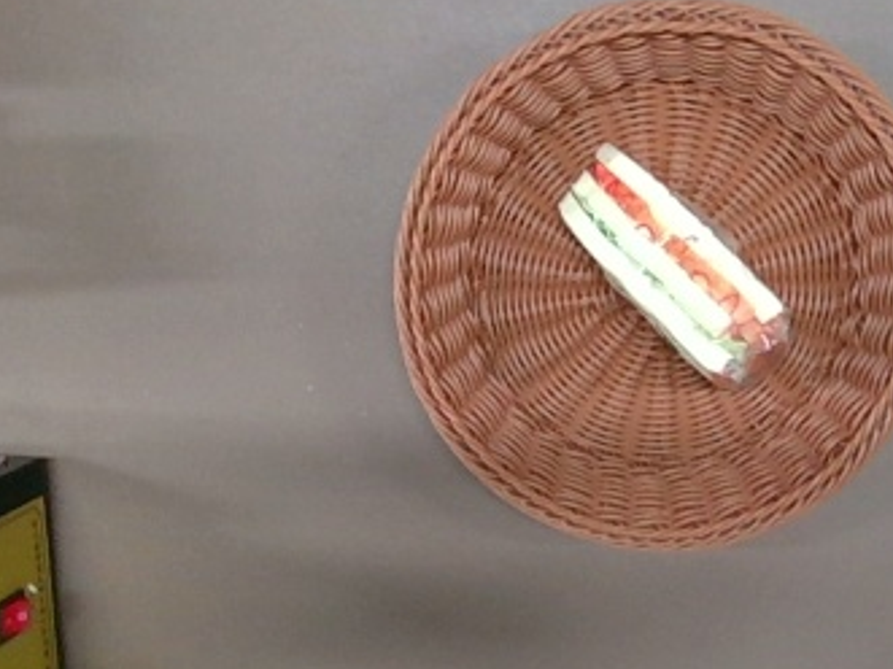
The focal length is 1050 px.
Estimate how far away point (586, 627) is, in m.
0.670
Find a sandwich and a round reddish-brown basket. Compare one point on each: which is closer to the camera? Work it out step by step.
Sandwich: at (678, 265), depth ≈ 51.3 cm
Round reddish-brown basket: at (486, 335), depth ≈ 61.3 cm
Comparison: 51.3 < 61.3
Closer: sandwich
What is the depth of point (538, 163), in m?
0.590
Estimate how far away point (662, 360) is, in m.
0.612
